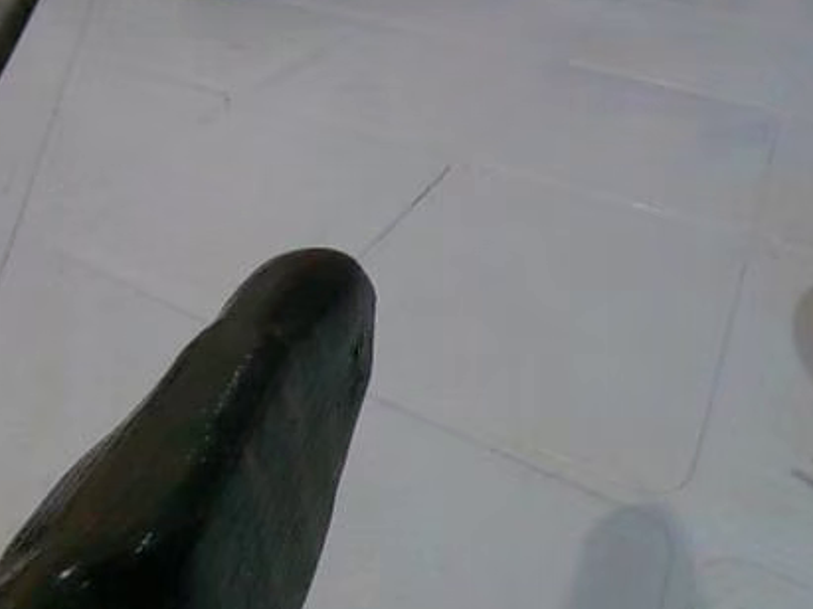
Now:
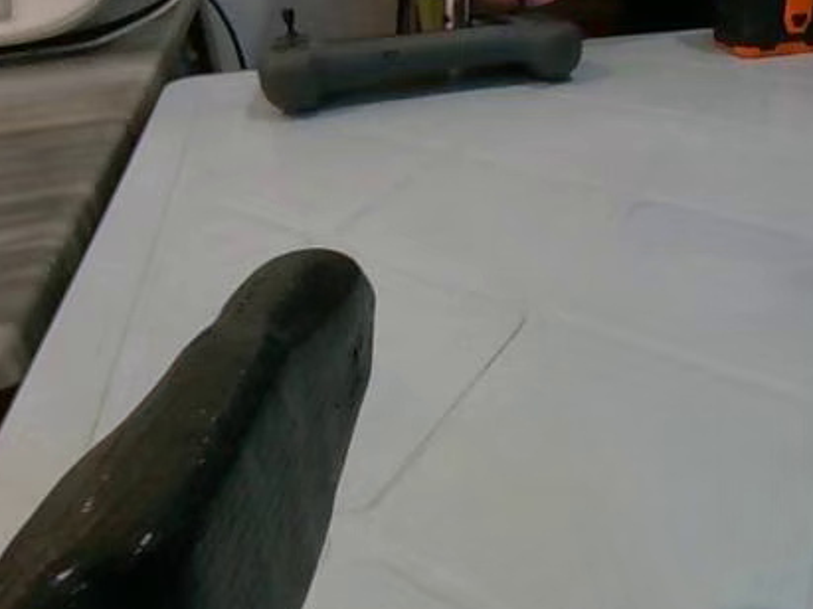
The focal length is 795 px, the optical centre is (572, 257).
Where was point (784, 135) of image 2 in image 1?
[708, 13]
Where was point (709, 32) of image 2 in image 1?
out of view
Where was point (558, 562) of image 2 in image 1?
[481, 365]
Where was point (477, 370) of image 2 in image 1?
[401, 209]
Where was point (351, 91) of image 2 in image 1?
out of view
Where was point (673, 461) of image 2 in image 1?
[593, 283]
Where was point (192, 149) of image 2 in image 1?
[96, 14]
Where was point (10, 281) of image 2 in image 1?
out of view
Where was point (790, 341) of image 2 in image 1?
[707, 185]
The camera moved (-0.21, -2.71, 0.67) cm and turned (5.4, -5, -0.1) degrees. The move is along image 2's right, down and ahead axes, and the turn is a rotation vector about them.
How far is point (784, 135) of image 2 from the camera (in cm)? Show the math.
In image 1: (708, 13)
Lens distortion: small
Corrected for the turn = (708, 13) rotated by (-5.4, 5, 0.1) degrees = (777, 89)
Shift in y = 89 - 135 = -46 px
Pixels from centre = 89 - 257 = -168 px
Depth = (focal length * move down - pixels from centre * move ahead) / shift = (795 * (-2.71) - (-168) * 0.67) / (-46) = (-2154.45 - (-112.56)) / (-46) = -2041.89 / (-46) = 44.4 cm
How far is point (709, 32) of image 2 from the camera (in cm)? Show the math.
In image 1: out of view, so can't triangulate
Estimated depth ~ 64.2 cm
